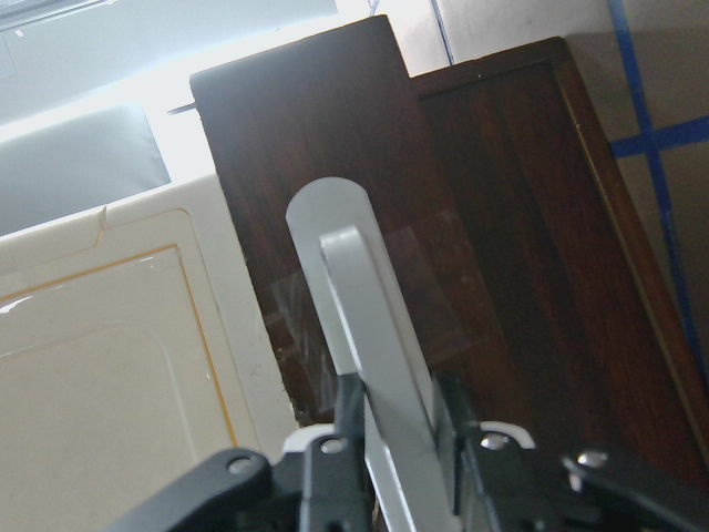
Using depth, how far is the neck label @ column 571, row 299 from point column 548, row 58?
Not found
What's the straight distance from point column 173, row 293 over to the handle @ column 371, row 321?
~16.6 centimetres
